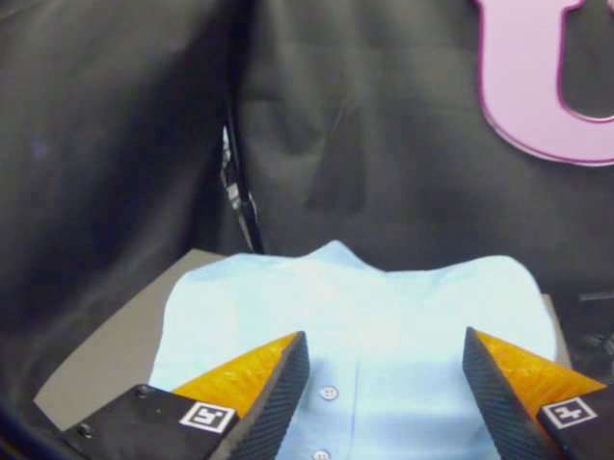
Prompt: Depth order question: does the dark upright strut at (x=241, y=190) come after the point at (x=524, y=375) going away from the camera? Reply YES or NO.
Response: YES

Prompt: Find out if the point at (x=507, y=38) is farther than 51 centimetres from the camera
Reply YES or NO.
Response: NO

Prompt: Checking: how far is the point at (x=394, y=10) from my camera right now in centimeters? No need to be exact.
Response: 32

Prompt: what is distance of the point at (x=235, y=47) to the camera
Give it in centimeters. No need to be exact.
Response: 44

Prompt: From the camera, how far is the point at (x=582, y=164) in centimeters? No need to be exact.
Response: 31

